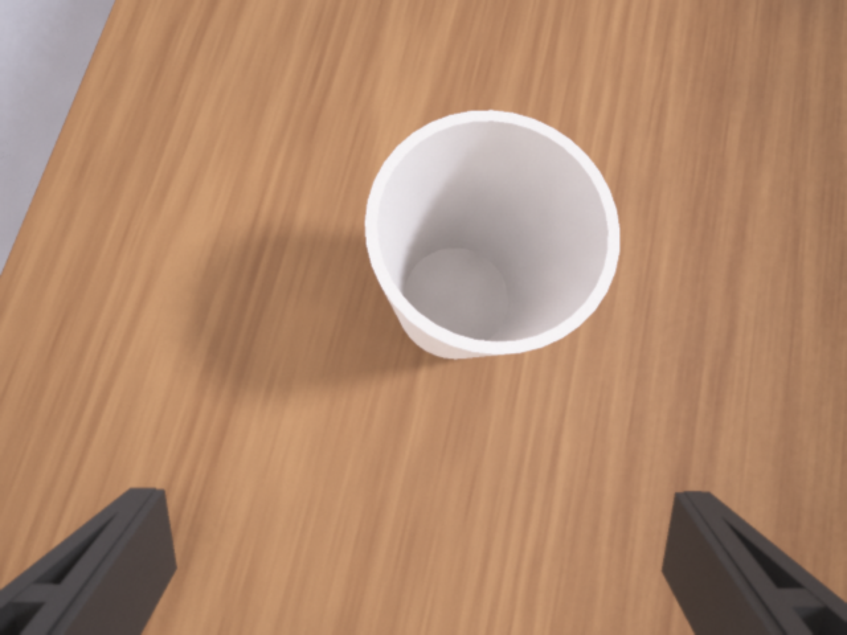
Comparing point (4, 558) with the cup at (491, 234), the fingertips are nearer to the cup at (491, 234).
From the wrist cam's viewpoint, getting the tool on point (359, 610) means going down.
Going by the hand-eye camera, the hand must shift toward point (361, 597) down.
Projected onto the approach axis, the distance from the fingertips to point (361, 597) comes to 8.8 cm.
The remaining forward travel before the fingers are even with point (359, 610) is 8.6 cm.
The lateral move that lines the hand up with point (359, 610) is 2.2 cm left.
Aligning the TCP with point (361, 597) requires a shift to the left.
